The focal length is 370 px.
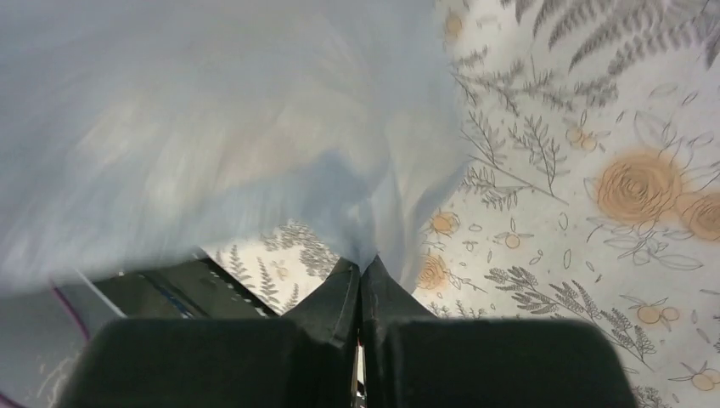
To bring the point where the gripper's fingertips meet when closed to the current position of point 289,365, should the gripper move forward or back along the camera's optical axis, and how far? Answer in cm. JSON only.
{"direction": "back", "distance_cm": 11.8}

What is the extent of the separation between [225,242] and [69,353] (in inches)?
11.79

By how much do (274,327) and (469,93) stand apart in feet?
0.796

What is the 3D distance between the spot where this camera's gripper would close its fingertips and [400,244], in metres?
0.122

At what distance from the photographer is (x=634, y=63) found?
0.210 meters

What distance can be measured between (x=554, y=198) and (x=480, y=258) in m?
0.062

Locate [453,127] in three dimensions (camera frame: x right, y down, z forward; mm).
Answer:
(62, -55, 251)

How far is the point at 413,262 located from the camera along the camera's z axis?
273mm

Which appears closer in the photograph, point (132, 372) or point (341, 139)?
point (132, 372)

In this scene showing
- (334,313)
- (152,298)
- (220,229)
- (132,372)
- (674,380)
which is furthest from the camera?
(152,298)

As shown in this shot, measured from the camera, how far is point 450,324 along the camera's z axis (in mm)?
33

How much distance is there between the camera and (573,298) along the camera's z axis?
0.237 m

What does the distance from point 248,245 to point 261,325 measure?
31.1cm

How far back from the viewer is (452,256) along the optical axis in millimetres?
263

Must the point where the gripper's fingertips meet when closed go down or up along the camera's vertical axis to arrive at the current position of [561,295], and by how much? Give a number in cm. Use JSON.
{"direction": "down", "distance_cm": 3.9}

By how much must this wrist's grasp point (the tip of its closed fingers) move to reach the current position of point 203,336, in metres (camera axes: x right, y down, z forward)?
(-0.013, -0.007, -0.117)

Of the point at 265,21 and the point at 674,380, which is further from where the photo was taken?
the point at 265,21

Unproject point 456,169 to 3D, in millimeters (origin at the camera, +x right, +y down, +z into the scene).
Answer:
(64, -27, 253)

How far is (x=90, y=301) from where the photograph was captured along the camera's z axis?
0.419 m

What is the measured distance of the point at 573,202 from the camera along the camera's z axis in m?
0.230

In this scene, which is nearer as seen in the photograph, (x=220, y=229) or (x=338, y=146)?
(x=338, y=146)

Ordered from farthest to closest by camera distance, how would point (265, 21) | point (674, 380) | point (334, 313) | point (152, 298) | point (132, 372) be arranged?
point (152, 298) > point (265, 21) > point (674, 380) > point (334, 313) > point (132, 372)

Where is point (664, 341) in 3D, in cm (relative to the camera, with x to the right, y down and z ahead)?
(18.3, 8.1, 22.1)

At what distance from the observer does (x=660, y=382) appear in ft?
0.737

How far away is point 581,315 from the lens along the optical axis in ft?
0.777

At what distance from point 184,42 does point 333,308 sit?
29.2 cm

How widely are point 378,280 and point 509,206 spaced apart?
17.1 centimetres
